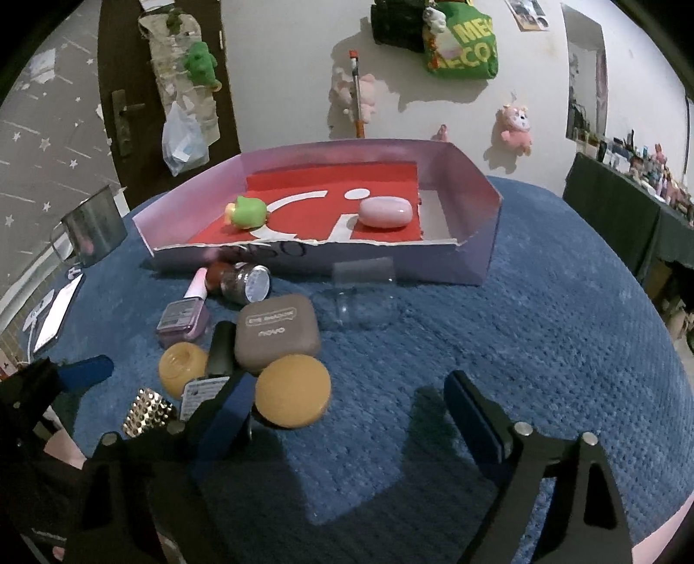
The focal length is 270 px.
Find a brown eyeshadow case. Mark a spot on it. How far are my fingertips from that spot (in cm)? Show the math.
Where the fingertips would meet: pixel (349, 374), depth ≈ 12.9 cm
Brown eyeshadow case: pixel (278, 332), depth ≈ 14.0 cm
Forward = object depth − fingertip depth = 14.0 − 12.9 = 1.1 cm
Right of the fingertips ≈ -3.8 cm
Down from the fingertips ≈ -2.0 cm
Distance = √(forward² + right² + down²) = √(1.1² + (-3.8)² + (-2.0)²) = 4.4 cm
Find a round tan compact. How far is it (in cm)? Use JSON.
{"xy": [293, 391], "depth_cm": 11.0}
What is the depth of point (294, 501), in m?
0.089
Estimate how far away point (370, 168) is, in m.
0.327
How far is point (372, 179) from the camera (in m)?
0.335
